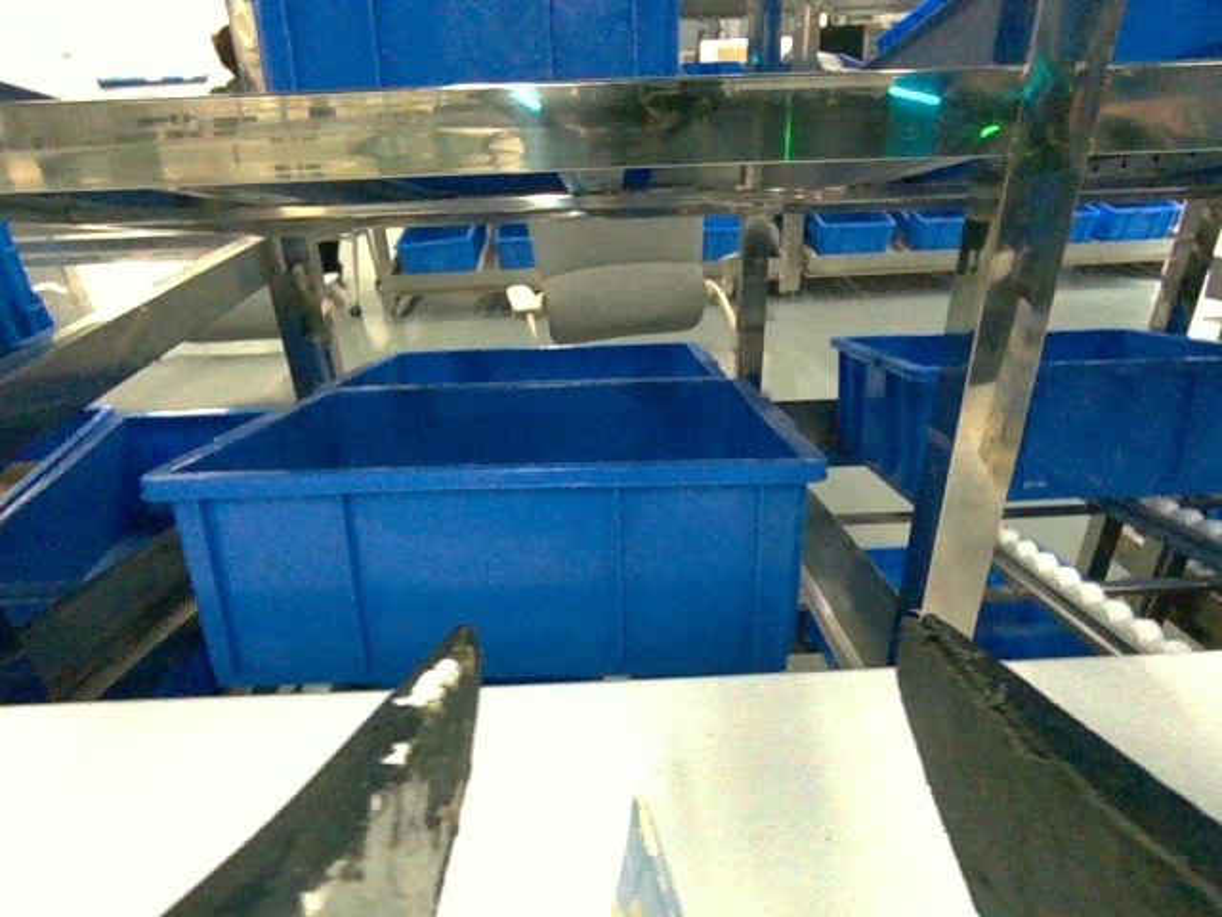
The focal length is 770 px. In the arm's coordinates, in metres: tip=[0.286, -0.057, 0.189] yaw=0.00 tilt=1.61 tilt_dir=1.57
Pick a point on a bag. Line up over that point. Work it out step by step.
Bag: at (636, 877)
Going straight down, the gripper lands: below the picture
Error right in the picture: about -0.011 m
Error up in the picture: about 0.076 m
Picture right, in the arm's axes = (cos(yaw), sin(yaw)) = (cos(0.00), sin(0.00)) = (1.000, 0.000)
Picture up, in the arm's axes = (-sin(yaw), cos(yaw)) = (0.000, 1.000)
Move = error right * picture right + error up * picture up = -0.011 * (1.000, 0.000) + 0.076 * (0.000, 1.000) = (-0.011, 0.076) m
Goal = tip + move = (0.286, -0.057) + (-0.011, 0.076) = (0.275, 0.019) m
Length of the move = sqrt((-0.011)^2 + 0.076^2) = 0.077 m
Lined up before the move (within 0.02 m)? 0.077 >= 0.02, so no
